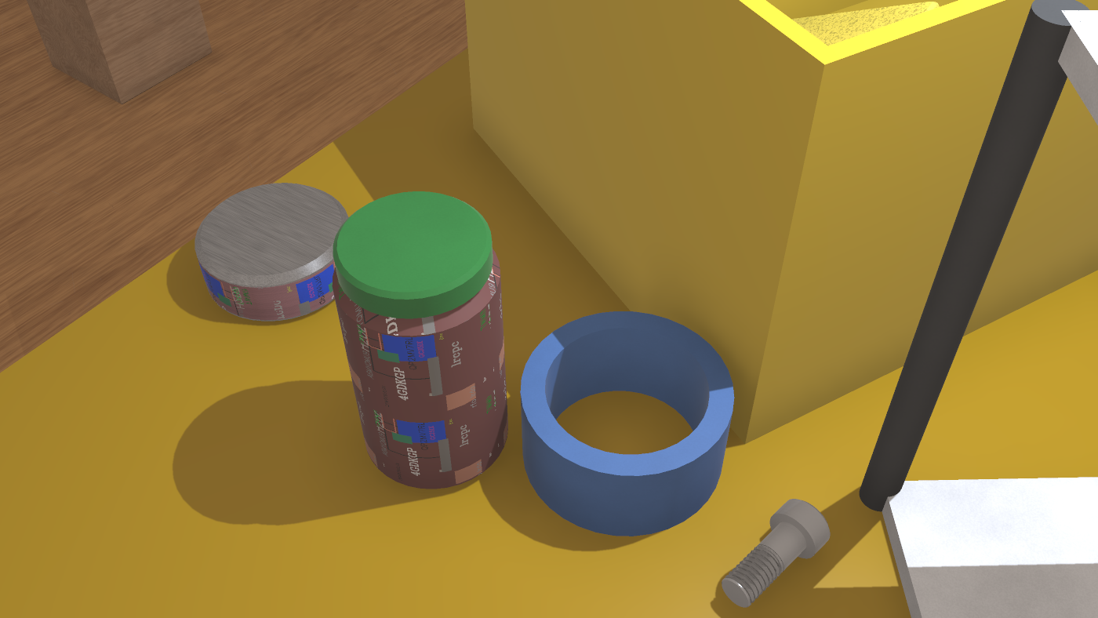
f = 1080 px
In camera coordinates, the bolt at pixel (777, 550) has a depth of 0.470 meters.
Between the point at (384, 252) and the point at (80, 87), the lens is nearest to the point at (384, 252).
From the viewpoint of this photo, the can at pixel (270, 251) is 0.583 meters away.
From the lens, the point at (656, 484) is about 0.471 meters away.
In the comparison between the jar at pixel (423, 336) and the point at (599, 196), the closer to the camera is the jar at pixel (423, 336).
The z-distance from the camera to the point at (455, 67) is 0.767 meters.
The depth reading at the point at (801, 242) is 0.443 meters.
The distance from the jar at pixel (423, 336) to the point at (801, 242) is 0.159 meters.
